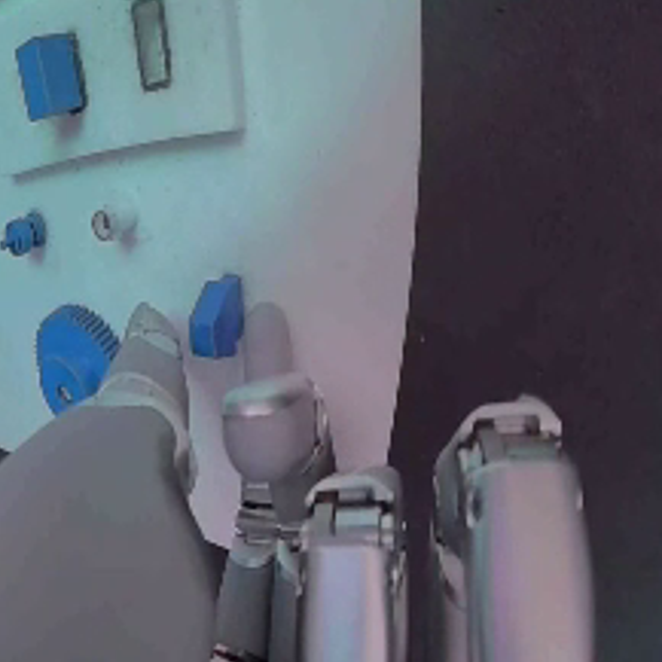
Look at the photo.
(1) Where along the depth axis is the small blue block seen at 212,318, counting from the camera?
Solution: 13.3 centimetres
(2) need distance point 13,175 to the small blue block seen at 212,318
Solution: 12.4 centimetres
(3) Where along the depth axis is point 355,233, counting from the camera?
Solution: 13.8 centimetres
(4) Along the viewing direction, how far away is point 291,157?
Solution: 13.3 centimetres
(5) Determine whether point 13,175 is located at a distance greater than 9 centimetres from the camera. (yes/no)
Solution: yes
